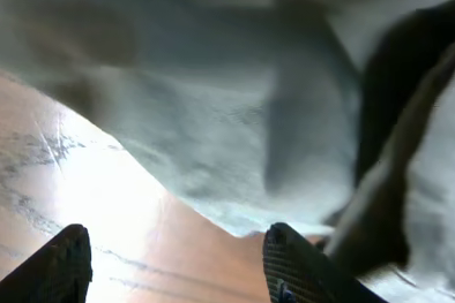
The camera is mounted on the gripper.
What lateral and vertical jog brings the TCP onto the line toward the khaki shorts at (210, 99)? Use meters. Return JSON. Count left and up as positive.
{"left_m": -0.012, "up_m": 0.019}
